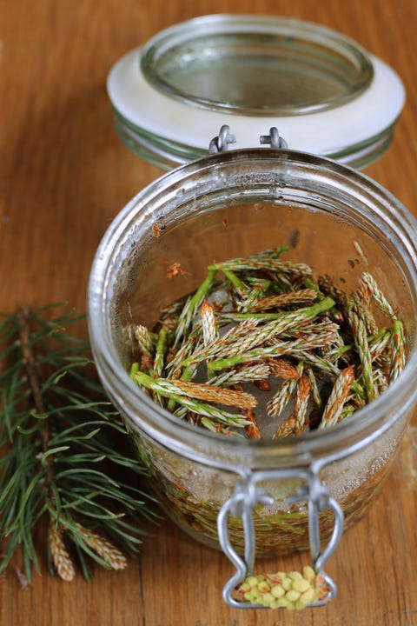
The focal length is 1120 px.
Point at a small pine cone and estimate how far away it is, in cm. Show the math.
Location: (60, 555)
Opposite edges: (51, 521), (69, 582)
Span in the image = √((69 - 51)² + (582 - 521)²) = 64 px
Real span ≈ 2.2 cm
Depth = focal length · real span / span in the image = 1120 · 2.2 / 64 = 38.5 cm
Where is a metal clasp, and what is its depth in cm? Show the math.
Location: (261, 496)
Opposite edges: (222, 594), (328, 491)
Span in the image = √((328 - 222)² + (594 - 491)²) = 148 px
Real span ≈ 4.4 cm
Depth = focal length · real span / span in the image = 1120 · 4.4 / 148 = 33.3 cm
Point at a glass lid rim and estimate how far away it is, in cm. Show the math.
Location: (250, 128)
Opposite edges: (112, 104), (396, 120)
Span in the image = √((396 - 112)² + (120 - 104)²) = 284 px
Real span ≈ 11.8 cm
Depth = focal length · real span / span in the image = 1120 · 11.8 / 284 = 46.5 cm
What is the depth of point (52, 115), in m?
0.545
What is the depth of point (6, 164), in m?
0.525
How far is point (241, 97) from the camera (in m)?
0.501
